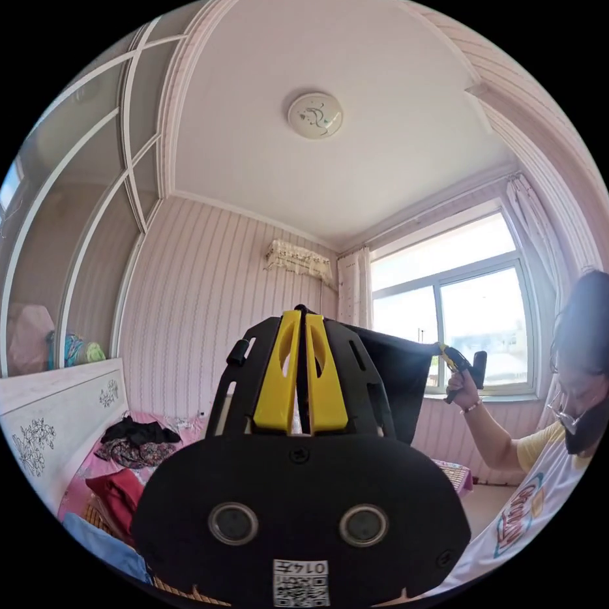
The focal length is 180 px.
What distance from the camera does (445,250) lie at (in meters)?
1.467

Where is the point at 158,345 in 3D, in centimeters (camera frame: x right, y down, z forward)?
(-136.4, 37.0, 135.1)

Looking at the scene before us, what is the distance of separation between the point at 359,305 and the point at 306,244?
1010mm

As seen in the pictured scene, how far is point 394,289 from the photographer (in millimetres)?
1897

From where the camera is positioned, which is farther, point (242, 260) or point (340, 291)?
point (340, 291)

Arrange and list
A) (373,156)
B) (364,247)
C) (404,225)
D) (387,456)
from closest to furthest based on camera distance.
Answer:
1. (387,456)
2. (373,156)
3. (404,225)
4. (364,247)

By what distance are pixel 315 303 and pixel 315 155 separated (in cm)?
155.7

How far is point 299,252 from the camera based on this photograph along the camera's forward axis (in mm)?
2033

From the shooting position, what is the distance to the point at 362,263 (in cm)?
210.6

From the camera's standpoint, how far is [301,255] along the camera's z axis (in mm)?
2044

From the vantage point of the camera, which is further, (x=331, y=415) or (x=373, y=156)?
(x=373, y=156)

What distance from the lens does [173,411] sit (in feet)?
4.211

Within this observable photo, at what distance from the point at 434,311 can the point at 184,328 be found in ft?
7.906

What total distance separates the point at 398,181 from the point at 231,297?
1910mm

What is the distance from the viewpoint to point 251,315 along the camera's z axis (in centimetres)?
181.7

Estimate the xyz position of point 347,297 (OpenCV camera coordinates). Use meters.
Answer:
(0.537, -0.088, 2.226)

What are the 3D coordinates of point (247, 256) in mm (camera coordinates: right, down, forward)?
(-615, -520, 1888)

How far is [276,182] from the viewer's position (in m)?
1.500

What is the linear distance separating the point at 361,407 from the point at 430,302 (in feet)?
6.426

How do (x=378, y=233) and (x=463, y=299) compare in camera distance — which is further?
(x=378, y=233)

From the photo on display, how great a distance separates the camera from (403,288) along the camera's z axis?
1.808 m

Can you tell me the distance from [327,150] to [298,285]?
1.418 metres

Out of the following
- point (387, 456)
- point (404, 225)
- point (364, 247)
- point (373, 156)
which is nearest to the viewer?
point (387, 456)
